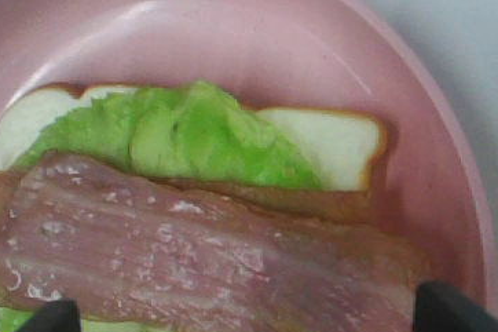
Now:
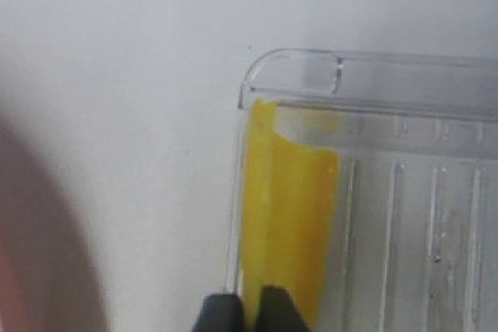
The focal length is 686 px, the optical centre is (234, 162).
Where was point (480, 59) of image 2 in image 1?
out of view
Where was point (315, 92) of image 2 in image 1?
out of view
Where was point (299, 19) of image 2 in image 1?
out of view
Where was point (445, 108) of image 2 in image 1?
out of view
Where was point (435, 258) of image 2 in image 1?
out of view
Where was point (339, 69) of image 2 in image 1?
out of view
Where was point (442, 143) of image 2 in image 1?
out of view
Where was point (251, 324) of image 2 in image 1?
on the gripper
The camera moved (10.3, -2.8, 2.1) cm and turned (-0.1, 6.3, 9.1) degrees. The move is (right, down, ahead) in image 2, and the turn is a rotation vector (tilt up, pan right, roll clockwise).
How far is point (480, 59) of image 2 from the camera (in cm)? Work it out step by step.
In image 1: out of view, so can't triangulate
Estimated depth ≈ 18.5 cm
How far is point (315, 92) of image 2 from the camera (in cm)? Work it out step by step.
In image 1: out of view, so can't triangulate
Estimated depth ≈ 18.9 cm
